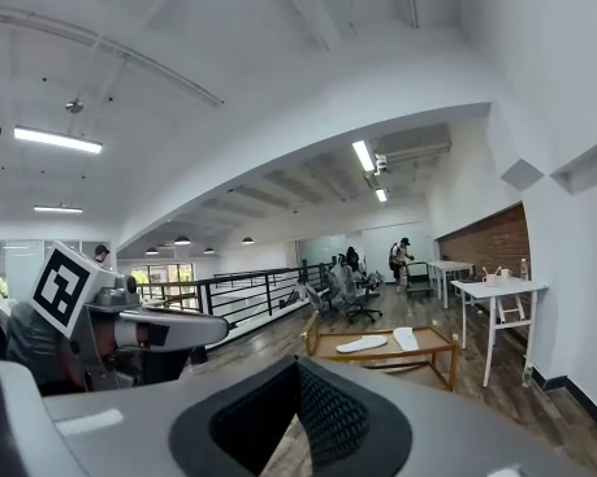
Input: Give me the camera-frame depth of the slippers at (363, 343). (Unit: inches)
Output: 33.5 in from the camera.
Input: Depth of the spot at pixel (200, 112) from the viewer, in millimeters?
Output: Approximately 2610 mm.
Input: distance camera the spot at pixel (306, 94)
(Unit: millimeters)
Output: Close to 1793 mm.
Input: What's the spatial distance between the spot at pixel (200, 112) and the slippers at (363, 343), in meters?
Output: It's about 3.537 m.
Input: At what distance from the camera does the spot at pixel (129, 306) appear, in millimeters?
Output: The spot at pixel (129, 306) sits about 157 mm away.
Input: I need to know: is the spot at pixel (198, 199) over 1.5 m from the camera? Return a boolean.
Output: True
